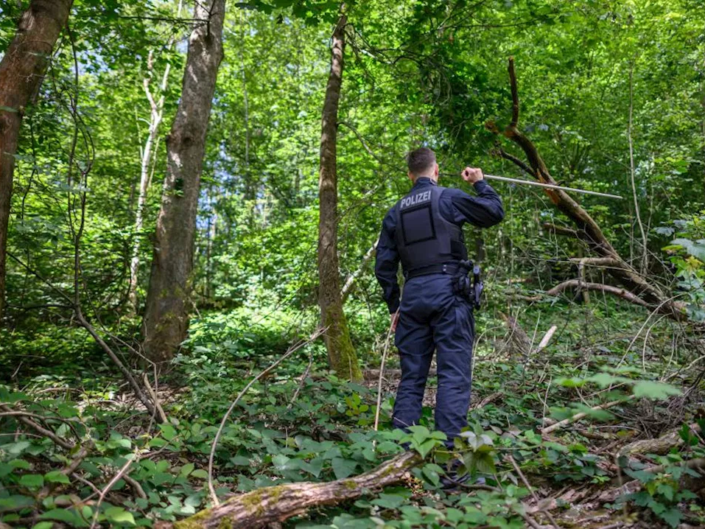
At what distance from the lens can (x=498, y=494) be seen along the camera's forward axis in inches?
99.7

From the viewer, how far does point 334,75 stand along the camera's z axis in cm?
641

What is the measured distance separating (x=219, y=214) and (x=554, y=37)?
486 inches

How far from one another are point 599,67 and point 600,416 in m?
14.3

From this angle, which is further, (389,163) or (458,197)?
(389,163)

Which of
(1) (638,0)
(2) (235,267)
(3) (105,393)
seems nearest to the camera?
(3) (105,393)

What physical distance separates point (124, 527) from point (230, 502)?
16.5 inches

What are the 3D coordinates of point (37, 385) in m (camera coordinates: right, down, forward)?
(-3.46, 1.34, 6.18)

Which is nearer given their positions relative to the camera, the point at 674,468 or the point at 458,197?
the point at 674,468

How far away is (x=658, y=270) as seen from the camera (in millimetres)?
7463

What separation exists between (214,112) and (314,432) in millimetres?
15490

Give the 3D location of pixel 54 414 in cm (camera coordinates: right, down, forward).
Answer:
(-166, 84, 313)

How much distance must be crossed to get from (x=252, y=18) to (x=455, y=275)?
45.5 ft

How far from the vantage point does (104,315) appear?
9.07 metres

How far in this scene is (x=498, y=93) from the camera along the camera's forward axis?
20.4ft

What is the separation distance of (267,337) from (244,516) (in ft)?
21.6

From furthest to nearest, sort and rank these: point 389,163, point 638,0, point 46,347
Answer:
1. point 638,0
2. point 46,347
3. point 389,163

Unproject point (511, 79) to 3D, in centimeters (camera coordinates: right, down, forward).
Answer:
(183, -212, 606)

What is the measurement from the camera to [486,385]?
513 centimetres

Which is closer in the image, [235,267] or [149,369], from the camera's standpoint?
[149,369]

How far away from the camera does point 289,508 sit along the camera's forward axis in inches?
95.0

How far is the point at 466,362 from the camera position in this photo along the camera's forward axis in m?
3.41

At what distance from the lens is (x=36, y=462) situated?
2.82m
